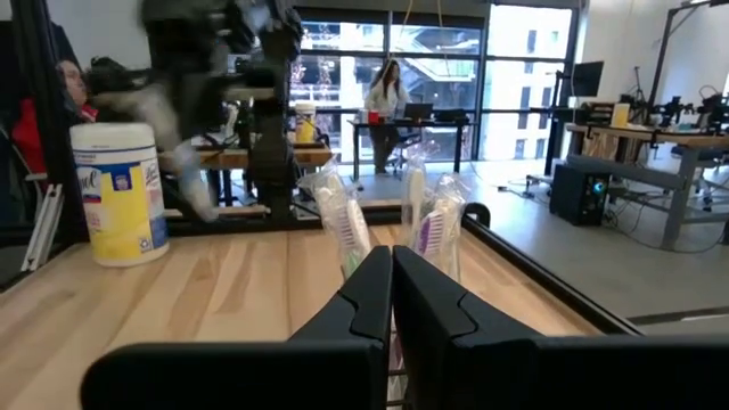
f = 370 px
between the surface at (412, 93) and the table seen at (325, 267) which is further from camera The surface at (412, 93).
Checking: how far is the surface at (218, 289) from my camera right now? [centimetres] Roughly 50.2 centimetres.
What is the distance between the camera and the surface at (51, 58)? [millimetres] Roughly 577 millimetres.
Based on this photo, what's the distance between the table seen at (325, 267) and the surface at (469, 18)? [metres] Roughly 4.953 metres.
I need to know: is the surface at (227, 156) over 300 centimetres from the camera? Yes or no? No.
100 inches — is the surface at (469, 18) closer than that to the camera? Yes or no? No.
